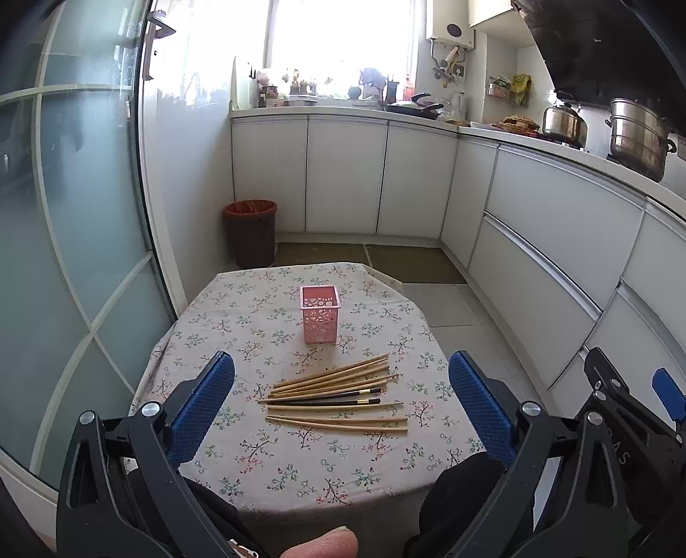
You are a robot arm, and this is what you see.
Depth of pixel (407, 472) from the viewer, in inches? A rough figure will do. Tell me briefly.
Approximately 13 inches.
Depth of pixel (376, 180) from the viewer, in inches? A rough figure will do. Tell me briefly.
Approximately 52 inches.
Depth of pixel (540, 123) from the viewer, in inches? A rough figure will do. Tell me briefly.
Approximately 41 inches.
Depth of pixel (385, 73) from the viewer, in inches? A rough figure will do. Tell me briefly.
Approximately 58 inches.
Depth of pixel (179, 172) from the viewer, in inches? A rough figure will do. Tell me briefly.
Approximately 28 inches.
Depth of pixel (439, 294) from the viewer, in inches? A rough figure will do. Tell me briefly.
Approximately 47 inches.
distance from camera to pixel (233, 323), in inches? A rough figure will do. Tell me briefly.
It's roughly 23 inches from the lens.
